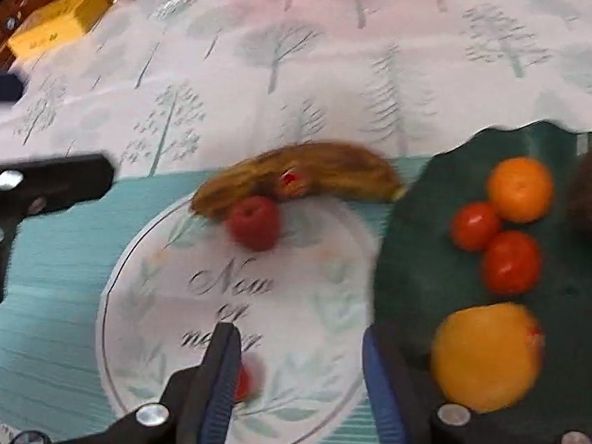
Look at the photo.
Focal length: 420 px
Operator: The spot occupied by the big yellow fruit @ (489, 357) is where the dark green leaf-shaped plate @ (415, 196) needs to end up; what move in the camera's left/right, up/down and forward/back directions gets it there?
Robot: right 1.4 centimeters, down 7.5 centimeters, back 8.3 centimeters
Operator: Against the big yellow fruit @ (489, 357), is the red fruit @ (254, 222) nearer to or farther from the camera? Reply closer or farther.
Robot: farther
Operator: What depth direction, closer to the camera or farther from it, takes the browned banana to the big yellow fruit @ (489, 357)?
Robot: closer
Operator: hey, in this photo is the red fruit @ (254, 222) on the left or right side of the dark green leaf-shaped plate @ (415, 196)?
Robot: left
